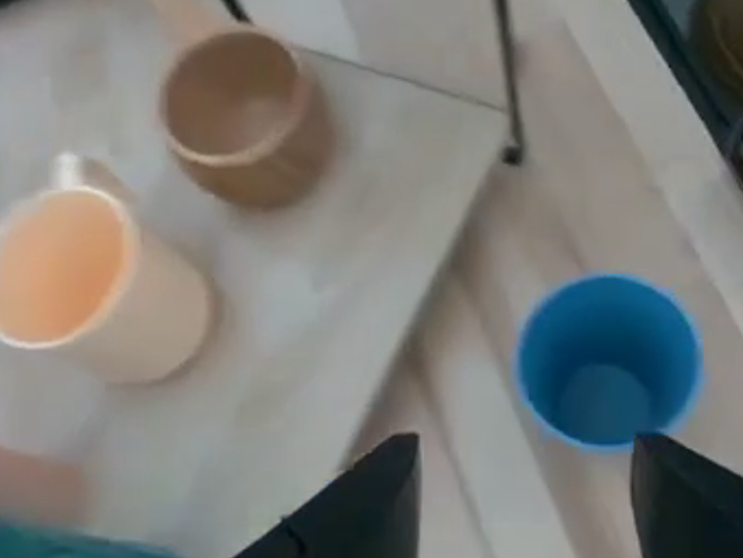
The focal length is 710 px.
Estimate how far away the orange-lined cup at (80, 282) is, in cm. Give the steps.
Physical span ≈ 11.1 cm
Edge pixels: (10, 212), (169, 371)
Span in pixels = √((169 - 10)² + (371 - 212)²) = 225 px
Distance from the camera = focal length · physical span / span in pixels = 710 · 11.1 / 225 = 35.0 cm
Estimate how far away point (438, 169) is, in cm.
42.4
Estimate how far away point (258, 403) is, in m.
0.398
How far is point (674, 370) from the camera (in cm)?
33.7
